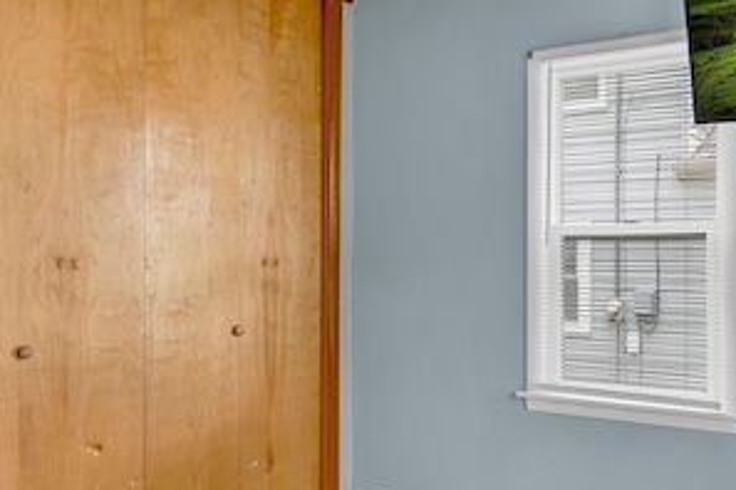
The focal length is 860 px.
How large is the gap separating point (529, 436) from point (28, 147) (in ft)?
6.58

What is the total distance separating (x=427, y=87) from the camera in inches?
144

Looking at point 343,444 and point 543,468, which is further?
point 343,444

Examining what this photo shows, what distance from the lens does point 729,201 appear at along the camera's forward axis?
276cm

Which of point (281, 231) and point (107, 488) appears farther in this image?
point (281, 231)

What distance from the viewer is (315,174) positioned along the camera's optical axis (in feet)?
12.5

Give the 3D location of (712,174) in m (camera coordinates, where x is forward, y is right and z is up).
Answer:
(2.84, 1.19, 0.25)

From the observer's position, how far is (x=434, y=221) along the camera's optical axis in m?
3.62

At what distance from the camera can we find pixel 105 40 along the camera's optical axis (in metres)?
3.09

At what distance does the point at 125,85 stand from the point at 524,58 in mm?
1449

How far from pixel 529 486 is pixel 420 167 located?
54.7 inches

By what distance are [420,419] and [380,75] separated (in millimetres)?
1499

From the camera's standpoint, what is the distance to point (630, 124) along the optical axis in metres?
3.07

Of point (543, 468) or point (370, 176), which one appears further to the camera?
point (370, 176)

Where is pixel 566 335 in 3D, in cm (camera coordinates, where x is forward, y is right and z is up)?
(323, 76, -35)

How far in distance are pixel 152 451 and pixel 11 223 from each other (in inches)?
36.4

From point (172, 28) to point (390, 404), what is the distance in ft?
5.68

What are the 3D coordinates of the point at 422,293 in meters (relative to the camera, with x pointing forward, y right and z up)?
(3.65, 0.24, -0.21)

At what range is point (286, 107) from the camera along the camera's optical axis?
3.68 meters

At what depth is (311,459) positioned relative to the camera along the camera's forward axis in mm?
3767

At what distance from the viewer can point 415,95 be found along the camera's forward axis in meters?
3.71
